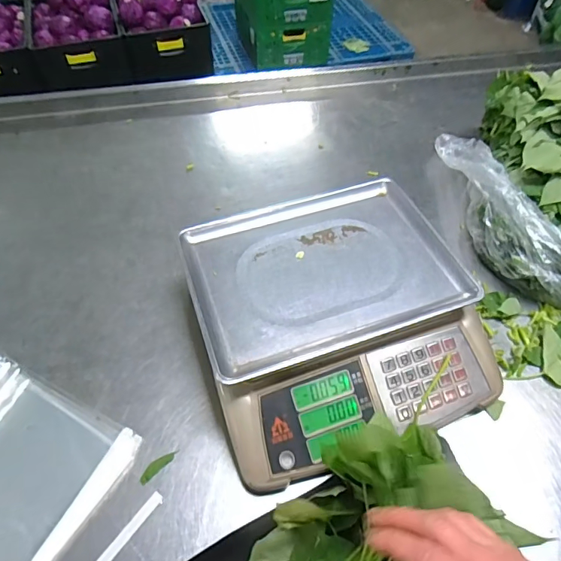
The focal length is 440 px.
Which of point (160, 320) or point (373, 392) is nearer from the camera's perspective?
point (373, 392)

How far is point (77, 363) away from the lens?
60.1 cm

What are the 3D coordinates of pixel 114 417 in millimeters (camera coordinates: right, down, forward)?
(-210, 174, 553)

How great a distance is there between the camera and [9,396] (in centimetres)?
57.1

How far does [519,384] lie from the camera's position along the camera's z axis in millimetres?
571

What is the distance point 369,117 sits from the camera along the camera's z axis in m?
0.943

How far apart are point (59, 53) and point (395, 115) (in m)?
1.642

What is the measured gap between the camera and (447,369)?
0.533m

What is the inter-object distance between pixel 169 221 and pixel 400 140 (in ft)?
1.635

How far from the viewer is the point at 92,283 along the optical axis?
0.686 metres

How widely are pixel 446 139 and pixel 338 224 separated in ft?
1.304

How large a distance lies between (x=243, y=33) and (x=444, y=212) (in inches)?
83.89

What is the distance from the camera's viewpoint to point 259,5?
2.030m

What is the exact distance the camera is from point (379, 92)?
3.323ft

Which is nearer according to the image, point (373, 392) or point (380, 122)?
point (373, 392)

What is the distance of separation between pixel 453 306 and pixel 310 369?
0.629 ft

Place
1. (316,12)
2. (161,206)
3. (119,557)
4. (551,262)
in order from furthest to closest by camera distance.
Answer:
(316,12) → (161,206) → (551,262) → (119,557)

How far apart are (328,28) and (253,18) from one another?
0.364 meters

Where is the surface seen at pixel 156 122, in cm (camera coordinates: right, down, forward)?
(-26.9, -34.0, 94.3)

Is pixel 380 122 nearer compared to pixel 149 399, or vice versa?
pixel 149 399

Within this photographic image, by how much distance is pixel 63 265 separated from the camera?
70.9cm

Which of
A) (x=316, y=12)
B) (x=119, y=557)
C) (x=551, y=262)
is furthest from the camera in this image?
(x=316, y=12)

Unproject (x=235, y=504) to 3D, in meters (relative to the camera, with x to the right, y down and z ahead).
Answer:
(-0.051, 0.252, 0.491)
